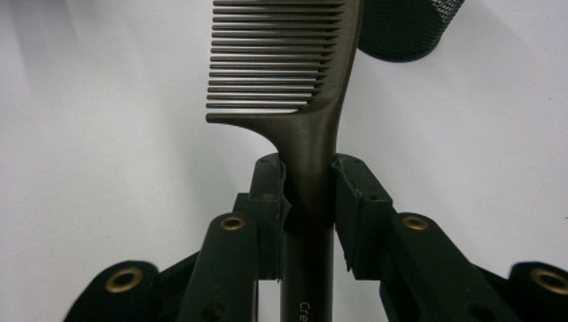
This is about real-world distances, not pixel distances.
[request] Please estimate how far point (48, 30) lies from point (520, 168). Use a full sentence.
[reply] Measured point to point, point (48, 30) and point (520, 168) are 36.6 cm apart.
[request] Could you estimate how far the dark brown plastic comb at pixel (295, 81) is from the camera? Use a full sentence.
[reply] The dark brown plastic comb at pixel (295, 81) sits 8.6 cm from the camera.
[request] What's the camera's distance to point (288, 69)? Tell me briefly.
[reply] In camera coordinates, point (288, 69) has a depth of 8.6 cm.
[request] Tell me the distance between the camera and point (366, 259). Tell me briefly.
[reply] Judging by eye, point (366, 259) is 7.5 cm from the camera.
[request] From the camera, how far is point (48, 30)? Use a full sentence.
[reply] From the viewpoint of this photo, point (48, 30) is 23.2 cm away.
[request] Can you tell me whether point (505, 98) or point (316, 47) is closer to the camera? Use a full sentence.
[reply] Point (505, 98) and point (316, 47) differ in depth, and the closer of them is point (316, 47).
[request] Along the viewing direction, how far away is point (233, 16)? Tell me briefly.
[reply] The z-distance from the camera to point (233, 16) is 8.6 cm.
